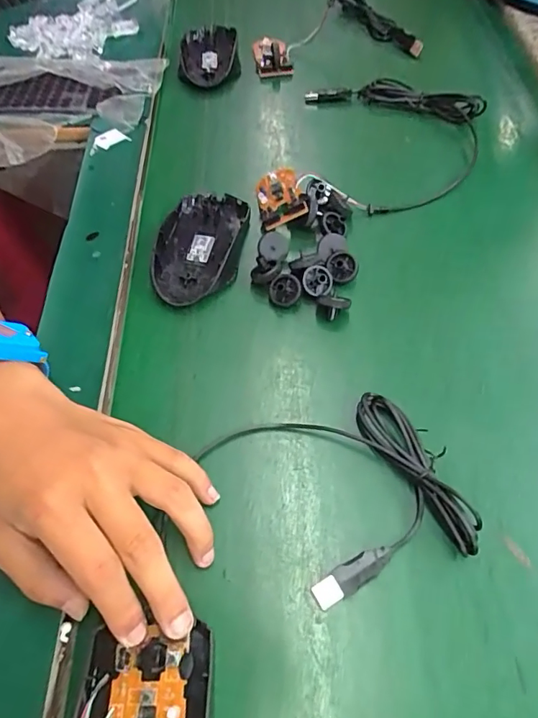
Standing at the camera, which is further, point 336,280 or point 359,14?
point 359,14

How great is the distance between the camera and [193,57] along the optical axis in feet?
1.768

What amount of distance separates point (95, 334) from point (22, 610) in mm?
174

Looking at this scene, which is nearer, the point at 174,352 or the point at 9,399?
the point at 9,399

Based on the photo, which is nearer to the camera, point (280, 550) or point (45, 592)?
point (45, 592)

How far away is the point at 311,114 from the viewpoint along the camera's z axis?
49.6 cm

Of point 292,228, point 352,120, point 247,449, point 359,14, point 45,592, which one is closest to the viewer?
point 45,592

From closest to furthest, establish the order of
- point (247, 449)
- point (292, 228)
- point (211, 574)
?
point (211, 574) < point (247, 449) < point (292, 228)

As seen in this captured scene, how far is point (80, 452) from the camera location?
0.773 feet

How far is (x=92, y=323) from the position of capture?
13.63 inches

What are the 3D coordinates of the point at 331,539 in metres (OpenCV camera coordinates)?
(0.035, 0.101, 0.270)

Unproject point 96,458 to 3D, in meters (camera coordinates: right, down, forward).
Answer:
(-0.084, 0.048, 0.235)

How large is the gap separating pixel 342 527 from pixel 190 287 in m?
0.200

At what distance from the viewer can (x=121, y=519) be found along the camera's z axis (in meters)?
0.227

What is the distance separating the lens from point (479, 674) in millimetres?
234

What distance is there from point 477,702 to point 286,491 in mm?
134

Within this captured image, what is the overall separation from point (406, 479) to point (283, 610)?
0.331 feet

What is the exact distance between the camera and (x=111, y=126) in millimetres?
452

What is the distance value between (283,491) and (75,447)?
119 millimetres

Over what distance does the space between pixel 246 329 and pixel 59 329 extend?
5.35 inches

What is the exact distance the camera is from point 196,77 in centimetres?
51.7

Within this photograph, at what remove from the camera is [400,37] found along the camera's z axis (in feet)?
1.753

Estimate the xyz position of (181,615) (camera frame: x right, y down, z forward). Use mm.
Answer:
(-42, 123, 231)
